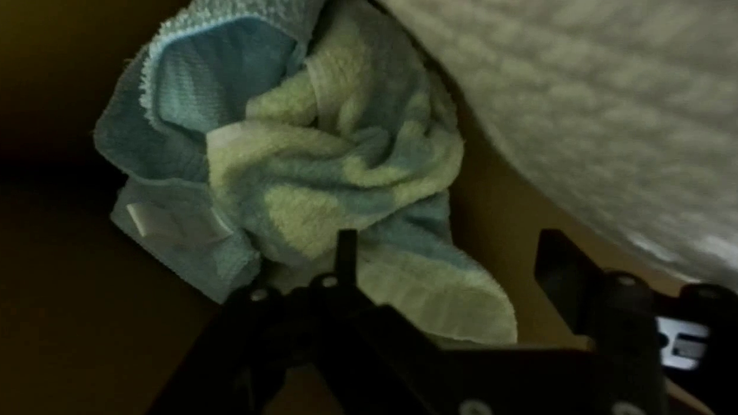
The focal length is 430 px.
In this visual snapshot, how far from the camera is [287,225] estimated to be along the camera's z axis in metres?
0.178

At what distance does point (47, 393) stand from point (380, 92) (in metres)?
0.167

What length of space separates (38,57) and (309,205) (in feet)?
0.438

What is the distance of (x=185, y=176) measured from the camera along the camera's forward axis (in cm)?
23.8

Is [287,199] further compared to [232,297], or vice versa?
[287,199]

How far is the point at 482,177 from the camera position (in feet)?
0.699

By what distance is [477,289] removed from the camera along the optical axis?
19.3 centimetres

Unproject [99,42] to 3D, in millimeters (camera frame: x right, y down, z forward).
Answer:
(-123, -75, 198)

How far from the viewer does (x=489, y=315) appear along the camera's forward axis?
191 mm

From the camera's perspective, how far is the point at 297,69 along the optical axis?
0.190 meters

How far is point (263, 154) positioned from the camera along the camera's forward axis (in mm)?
167

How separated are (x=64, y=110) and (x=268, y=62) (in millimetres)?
106

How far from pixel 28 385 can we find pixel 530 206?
209mm

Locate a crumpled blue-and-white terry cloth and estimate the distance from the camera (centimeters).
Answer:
(321, 168), 17.2 centimeters

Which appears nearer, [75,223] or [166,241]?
[166,241]

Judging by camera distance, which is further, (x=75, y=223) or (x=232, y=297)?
(x=75, y=223)

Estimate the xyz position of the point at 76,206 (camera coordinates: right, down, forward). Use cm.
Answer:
(-15.7, -0.1, 23.3)

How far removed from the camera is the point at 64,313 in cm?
17.6

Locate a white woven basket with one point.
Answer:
(616, 103)
